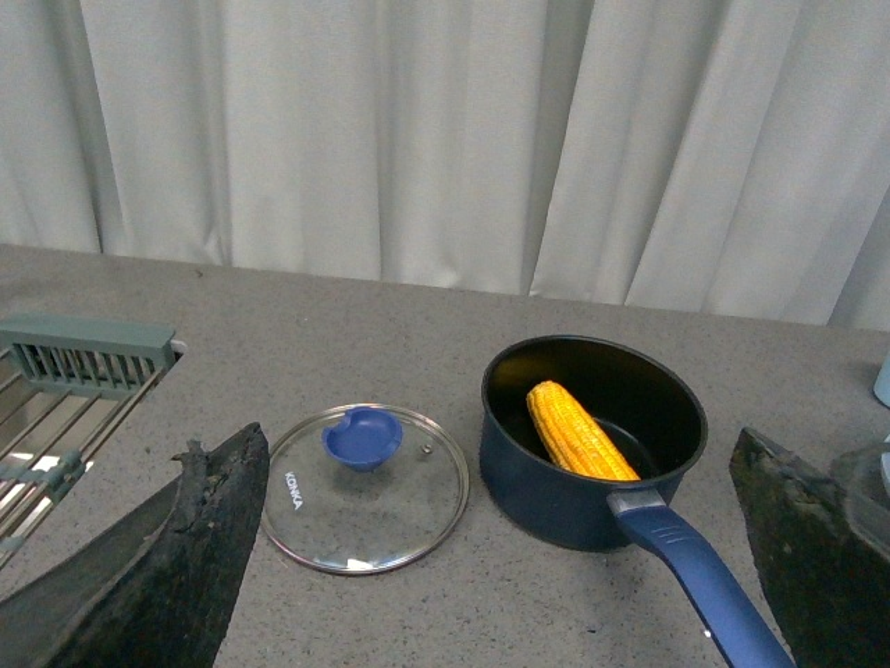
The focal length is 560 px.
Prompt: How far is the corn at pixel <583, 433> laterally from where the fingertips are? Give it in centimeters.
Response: Just about 10 centimeters right.

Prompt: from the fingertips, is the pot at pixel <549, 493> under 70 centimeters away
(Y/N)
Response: Y.

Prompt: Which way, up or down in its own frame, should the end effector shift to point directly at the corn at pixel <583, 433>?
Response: Move down.

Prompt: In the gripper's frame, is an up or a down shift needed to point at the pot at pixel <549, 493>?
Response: Shift down.

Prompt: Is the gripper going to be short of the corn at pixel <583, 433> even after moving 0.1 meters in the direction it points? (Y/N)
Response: Y.

